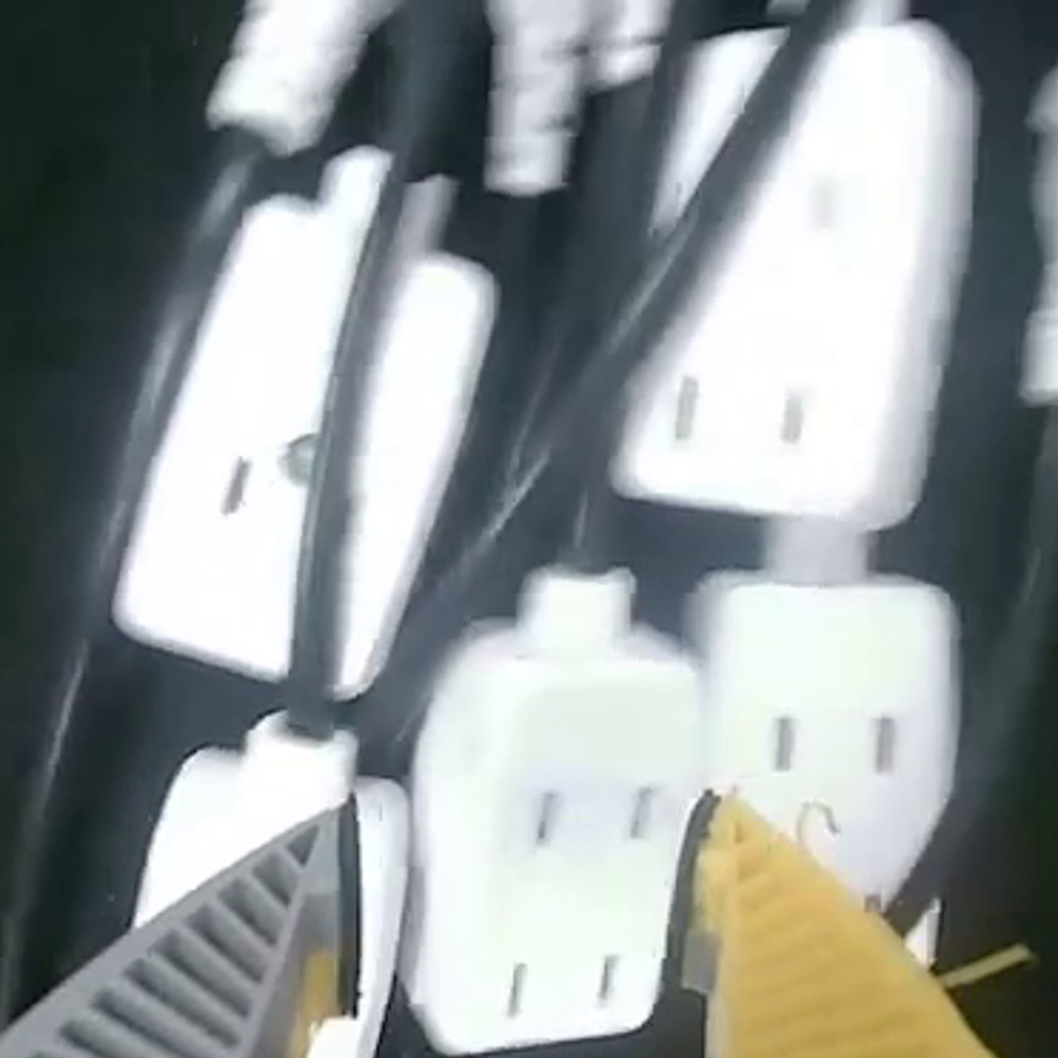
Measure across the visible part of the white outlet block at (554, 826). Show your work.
Physical size ≈ 5.2 cm
Edge pixels: (545, 1041), (567, 568)
Size in pixels = √((567 - 545)² + (1041 - 568)²) = 474 px
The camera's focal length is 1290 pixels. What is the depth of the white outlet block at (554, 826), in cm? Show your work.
Distance from the camera = focal length · physical size / size in pixels = 1290 · 5.2 / 474 = 14.2 cm
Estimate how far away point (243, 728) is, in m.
0.166
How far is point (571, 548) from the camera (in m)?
0.145
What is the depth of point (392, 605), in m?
0.146
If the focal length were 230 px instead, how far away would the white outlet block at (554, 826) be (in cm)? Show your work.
Distance from the camera = focal length · physical size / size in pixels = 230 · 5.2 / 474 = 2.5 cm
